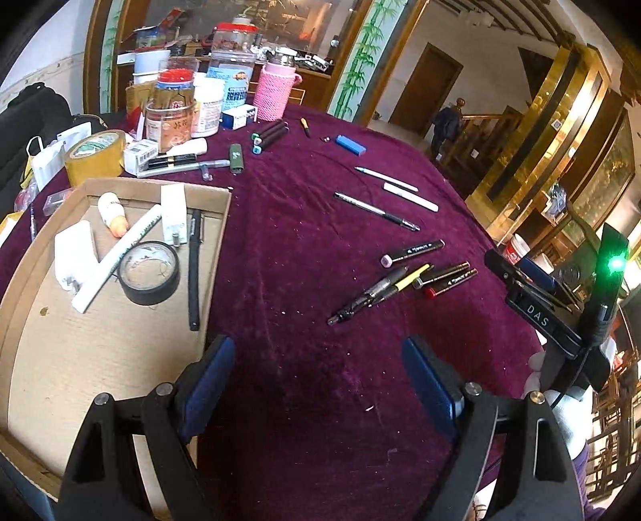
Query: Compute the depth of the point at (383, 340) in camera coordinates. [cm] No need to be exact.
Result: Approximately 23 cm.
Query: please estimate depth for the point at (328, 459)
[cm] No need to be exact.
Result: Around 14 cm.
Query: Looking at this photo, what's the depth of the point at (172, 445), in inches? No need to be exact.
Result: That's 2 in.
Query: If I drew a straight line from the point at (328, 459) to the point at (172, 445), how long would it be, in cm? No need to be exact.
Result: Best guess: 15 cm.
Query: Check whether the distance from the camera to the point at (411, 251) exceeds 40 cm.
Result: No
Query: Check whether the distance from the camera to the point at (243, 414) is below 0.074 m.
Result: No
